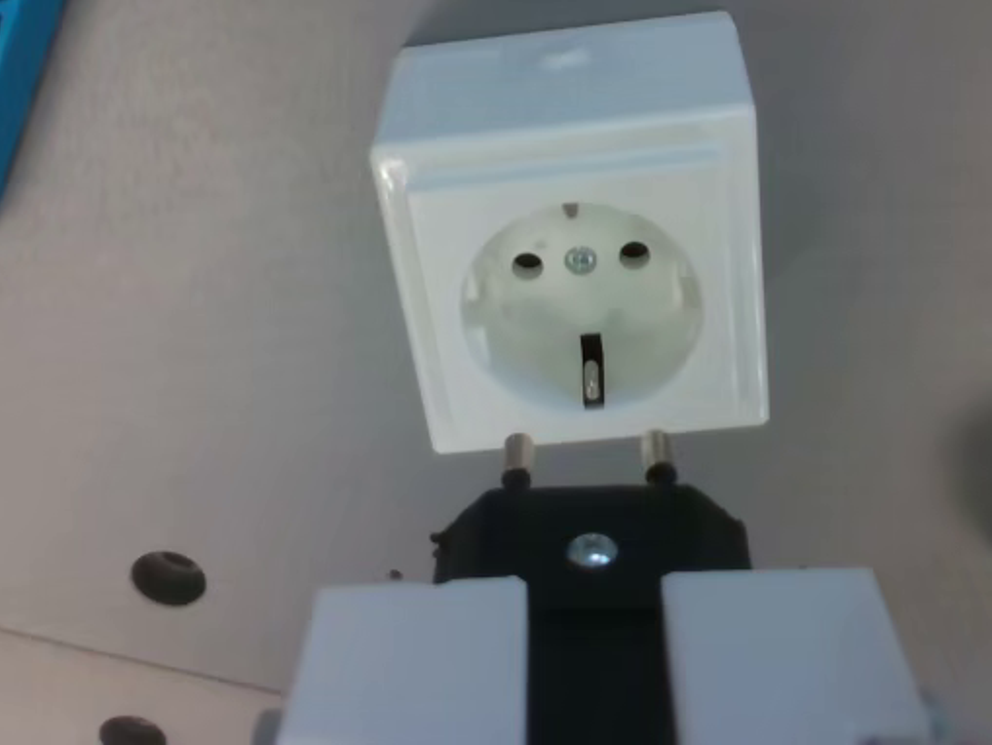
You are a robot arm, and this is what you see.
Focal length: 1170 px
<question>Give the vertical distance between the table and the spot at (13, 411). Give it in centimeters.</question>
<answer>about 0.0 centimetres</answer>
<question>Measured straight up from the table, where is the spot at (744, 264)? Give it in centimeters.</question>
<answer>about 5.0 centimetres</answer>
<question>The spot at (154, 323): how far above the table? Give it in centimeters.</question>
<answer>about 0.0 centimetres</answer>
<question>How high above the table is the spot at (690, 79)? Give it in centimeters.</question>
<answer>about 3.3 centimetres</answer>
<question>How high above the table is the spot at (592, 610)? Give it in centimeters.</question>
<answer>about 13.7 centimetres</answer>
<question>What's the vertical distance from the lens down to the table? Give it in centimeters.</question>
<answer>about 21.9 centimetres</answer>
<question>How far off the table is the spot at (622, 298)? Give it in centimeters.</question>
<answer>about 3.4 centimetres</answer>
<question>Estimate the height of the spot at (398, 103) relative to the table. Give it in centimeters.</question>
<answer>about 2.9 centimetres</answer>
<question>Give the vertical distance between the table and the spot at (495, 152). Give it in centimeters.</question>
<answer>about 4.8 centimetres</answer>
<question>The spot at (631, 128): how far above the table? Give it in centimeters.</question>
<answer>about 4.7 centimetres</answer>
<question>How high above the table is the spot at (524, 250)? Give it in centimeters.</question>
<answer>about 3.4 centimetres</answer>
